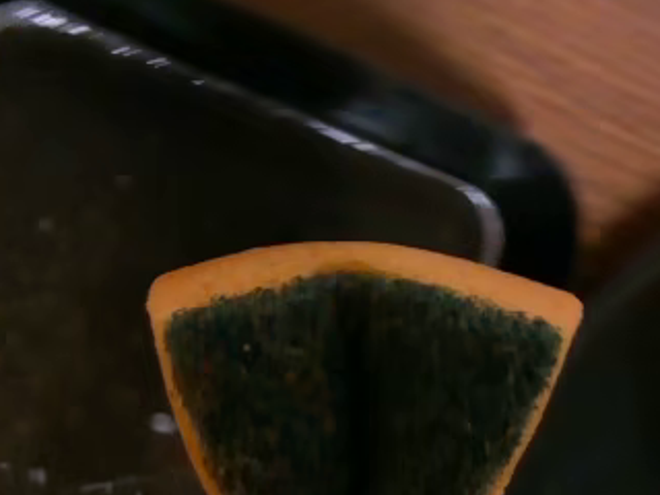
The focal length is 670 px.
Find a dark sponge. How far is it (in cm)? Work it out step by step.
Location: (361, 378)
Endpoints: (209, 467), (547, 382)
Apparent span = sqrt((547 - 209)^2 + (467 - 382)^2) = 349 px
Physical span ≈ 4.3 cm
Depth = focal length * physical span / apparent span = 670 * 4.3 / 349 = 8.3 cm
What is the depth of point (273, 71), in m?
0.187
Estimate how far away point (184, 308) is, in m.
0.079
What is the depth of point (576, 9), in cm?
23.7
